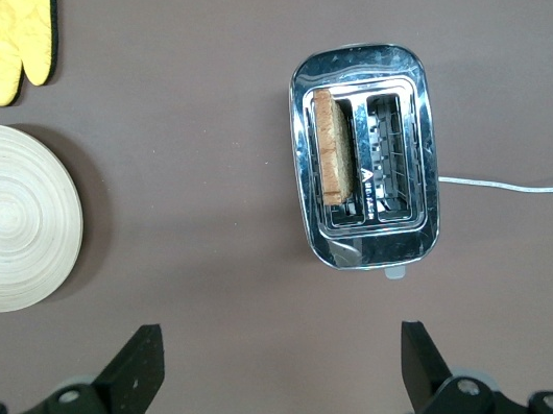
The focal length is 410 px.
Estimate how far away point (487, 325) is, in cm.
63.3
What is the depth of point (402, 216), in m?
0.453
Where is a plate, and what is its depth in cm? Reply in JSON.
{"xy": [27, 208], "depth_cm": 64.5}
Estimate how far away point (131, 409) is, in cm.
12.4
